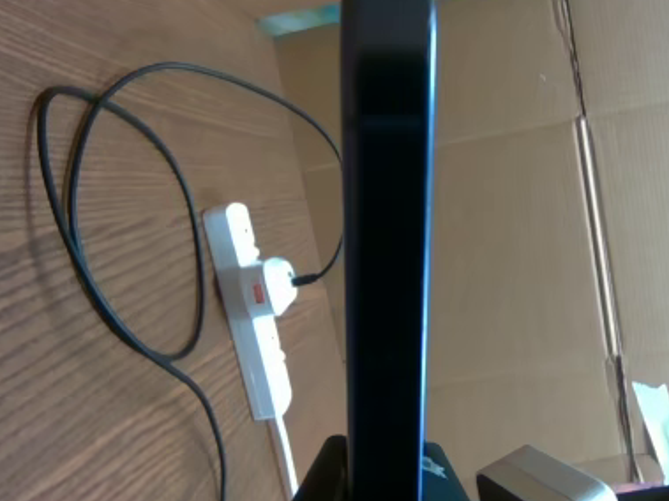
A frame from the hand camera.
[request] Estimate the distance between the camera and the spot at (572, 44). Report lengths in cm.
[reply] 82.7cm
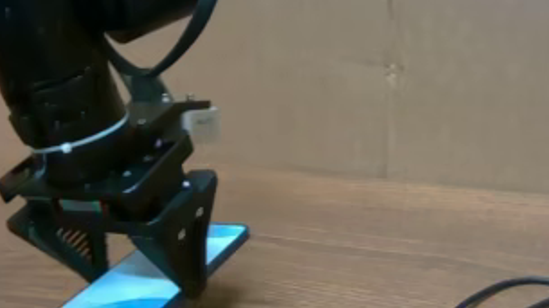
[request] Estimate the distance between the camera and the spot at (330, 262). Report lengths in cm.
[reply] 48.9cm
